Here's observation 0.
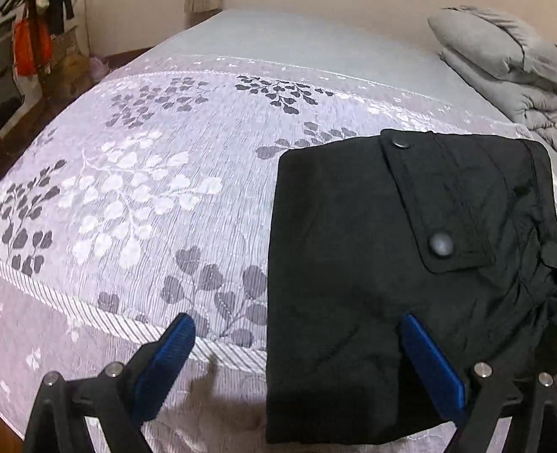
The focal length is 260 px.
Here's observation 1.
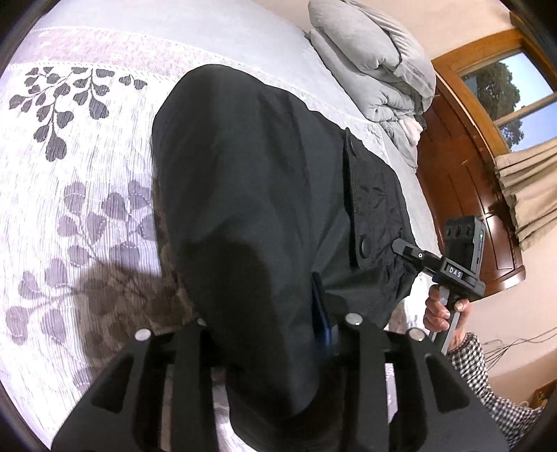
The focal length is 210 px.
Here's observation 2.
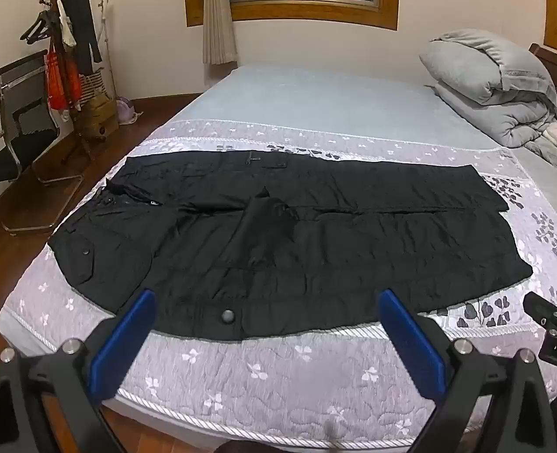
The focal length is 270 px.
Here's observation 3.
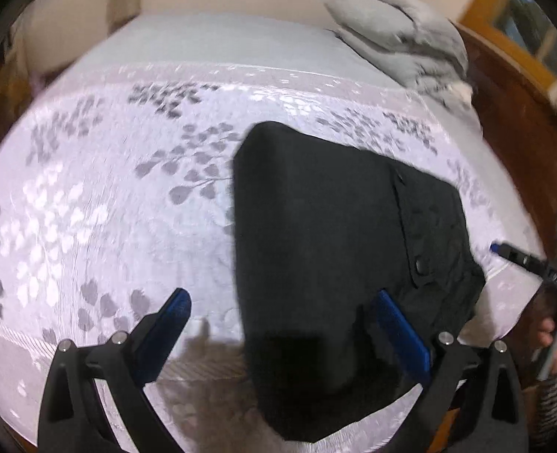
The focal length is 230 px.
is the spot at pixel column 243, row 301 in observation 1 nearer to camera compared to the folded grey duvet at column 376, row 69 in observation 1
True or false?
true
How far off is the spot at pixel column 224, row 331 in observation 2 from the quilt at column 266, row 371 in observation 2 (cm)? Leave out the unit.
7.8
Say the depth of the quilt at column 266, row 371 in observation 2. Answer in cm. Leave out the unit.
31.0
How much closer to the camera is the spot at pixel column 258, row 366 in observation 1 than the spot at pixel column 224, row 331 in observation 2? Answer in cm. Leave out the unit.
27.2
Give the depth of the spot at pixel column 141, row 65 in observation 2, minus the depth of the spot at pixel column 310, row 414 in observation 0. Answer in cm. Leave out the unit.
194.2
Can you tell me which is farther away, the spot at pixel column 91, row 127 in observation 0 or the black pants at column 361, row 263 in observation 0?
spot at pixel column 91, row 127 in observation 0
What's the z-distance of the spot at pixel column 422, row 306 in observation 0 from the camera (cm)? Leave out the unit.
11.3
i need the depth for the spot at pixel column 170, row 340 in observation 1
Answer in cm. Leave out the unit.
7.1
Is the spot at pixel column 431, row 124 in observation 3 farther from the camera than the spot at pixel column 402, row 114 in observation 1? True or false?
false
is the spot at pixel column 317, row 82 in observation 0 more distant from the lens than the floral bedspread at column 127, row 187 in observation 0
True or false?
true
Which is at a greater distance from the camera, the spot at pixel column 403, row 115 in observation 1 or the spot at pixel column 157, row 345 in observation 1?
spot at pixel column 403, row 115 in observation 1
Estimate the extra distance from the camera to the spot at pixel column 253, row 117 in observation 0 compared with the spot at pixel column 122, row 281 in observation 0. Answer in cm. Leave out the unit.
17.0
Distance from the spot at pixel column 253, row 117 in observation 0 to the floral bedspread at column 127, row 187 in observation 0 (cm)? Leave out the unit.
20.0
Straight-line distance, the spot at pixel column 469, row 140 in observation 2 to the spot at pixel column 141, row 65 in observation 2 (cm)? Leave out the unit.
270.6
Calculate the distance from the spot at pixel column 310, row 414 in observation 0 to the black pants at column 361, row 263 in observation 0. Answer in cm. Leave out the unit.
8.3
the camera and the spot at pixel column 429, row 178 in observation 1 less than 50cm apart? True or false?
false
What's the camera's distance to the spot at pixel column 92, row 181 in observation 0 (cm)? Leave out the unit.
25.3
